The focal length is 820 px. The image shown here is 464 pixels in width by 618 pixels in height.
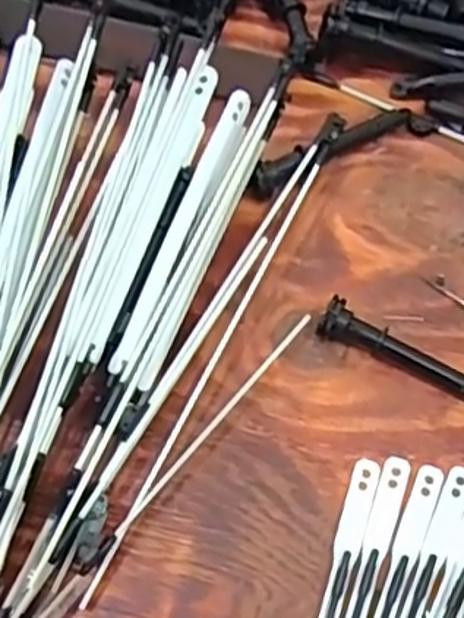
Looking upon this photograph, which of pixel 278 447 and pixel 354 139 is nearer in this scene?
pixel 278 447

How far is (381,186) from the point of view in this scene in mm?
436

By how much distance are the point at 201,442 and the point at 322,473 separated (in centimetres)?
5.7

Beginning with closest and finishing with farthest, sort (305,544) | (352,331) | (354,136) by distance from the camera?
(305,544), (352,331), (354,136)

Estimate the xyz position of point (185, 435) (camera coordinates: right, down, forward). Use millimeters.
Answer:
(-21, 58, 371)

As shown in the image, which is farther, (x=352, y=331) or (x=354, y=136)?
(x=354, y=136)

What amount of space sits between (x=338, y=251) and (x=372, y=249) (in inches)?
0.68

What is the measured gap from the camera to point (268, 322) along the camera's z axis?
40.0 centimetres

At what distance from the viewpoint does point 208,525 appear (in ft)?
1.16

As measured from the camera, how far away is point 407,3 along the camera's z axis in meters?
0.47

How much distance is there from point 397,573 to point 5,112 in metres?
0.27

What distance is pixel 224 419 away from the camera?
1.232 feet

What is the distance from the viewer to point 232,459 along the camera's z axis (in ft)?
1.20

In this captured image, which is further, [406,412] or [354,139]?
[354,139]

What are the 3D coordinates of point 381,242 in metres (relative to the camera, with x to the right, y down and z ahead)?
(0.077, -0.033, 0.421)

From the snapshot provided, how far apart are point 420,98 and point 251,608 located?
11.28 inches

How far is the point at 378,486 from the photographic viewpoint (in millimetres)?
357

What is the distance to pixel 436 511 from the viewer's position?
0.35m

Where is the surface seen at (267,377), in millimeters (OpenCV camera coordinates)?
(17, 32, 384)

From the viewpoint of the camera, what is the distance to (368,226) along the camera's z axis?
1.395 ft

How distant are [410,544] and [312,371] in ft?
0.31

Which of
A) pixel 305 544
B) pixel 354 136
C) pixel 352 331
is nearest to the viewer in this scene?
pixel 305 544
